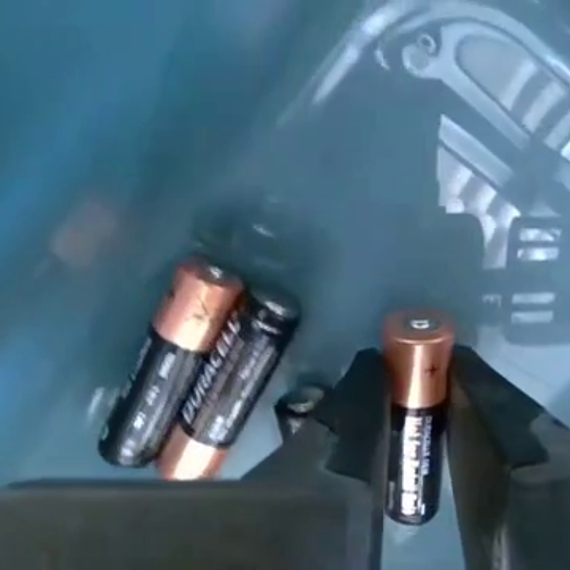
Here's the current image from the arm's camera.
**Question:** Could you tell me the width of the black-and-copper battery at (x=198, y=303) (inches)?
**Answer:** 0.5

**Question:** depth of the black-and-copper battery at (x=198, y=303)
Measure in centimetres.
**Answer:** 10.0

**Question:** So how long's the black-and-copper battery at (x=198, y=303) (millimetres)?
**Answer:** 48

